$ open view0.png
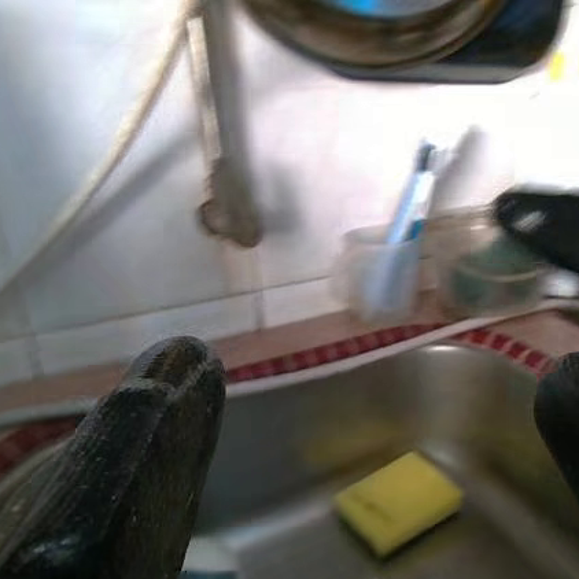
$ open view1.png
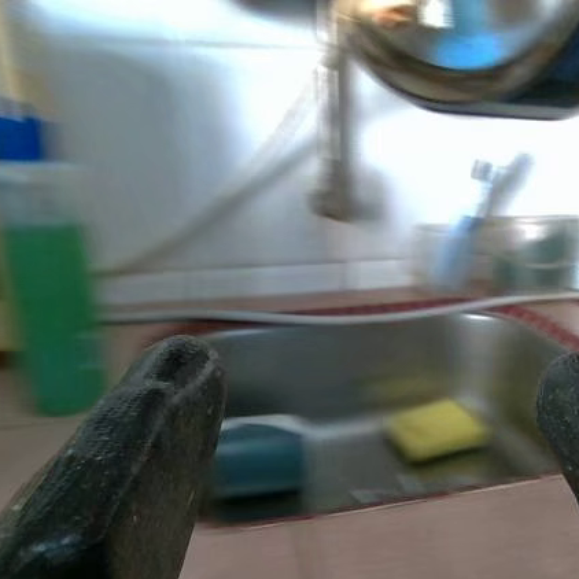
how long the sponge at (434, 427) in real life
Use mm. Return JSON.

{"estimate_mm": 117}

